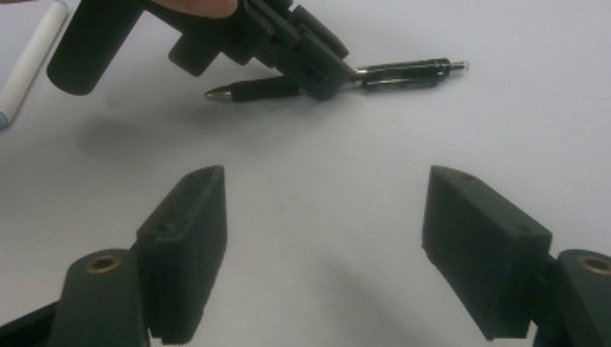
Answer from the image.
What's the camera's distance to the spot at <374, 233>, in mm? ~155 mm
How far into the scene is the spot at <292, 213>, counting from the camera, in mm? ~164 mm
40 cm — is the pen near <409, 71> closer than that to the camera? Yes
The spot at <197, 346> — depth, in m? ~0.131 m
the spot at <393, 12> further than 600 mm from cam No
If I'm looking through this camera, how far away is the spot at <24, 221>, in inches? ~6.7 in
